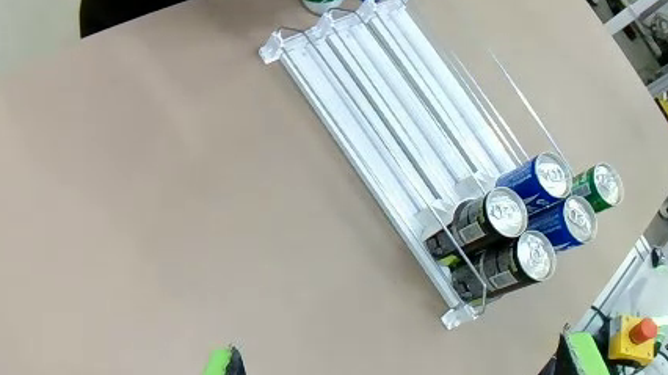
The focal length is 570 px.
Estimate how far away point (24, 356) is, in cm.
41.3
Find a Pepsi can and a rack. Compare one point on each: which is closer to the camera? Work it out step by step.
Pepsi can: pixel (541, 179), depth ≈ 55.6 cm
Rack: pixel (399, 101), depth ≈ 68.4 cm
Compare the depths: 55.6 < 68.4
Closer: Pepsi can
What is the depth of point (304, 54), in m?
0.645
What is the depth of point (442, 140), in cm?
69.7
